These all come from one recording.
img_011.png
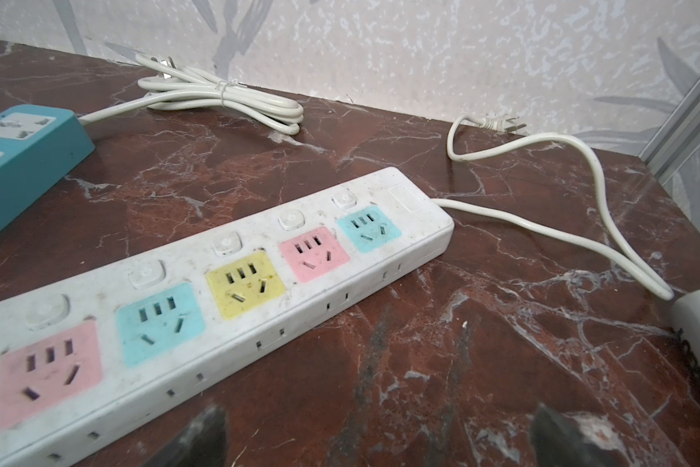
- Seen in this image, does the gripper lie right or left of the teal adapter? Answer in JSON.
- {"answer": "right"}
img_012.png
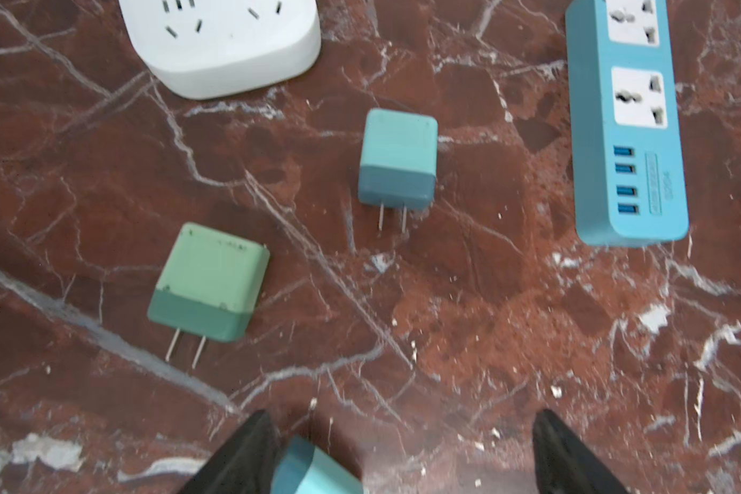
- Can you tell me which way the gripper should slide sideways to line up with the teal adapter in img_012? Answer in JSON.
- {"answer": "right"}
